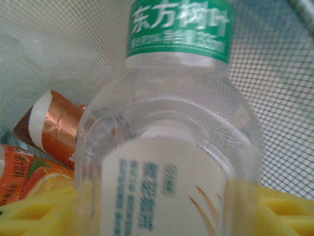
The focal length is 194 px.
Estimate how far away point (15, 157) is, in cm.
14.0
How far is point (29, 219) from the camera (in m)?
0.064
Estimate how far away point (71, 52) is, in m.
0.160
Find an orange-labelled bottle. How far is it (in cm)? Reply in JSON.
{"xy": [19, 172], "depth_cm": 13.5}
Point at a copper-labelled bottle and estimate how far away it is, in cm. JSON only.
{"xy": [56, 128], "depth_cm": 17.5}
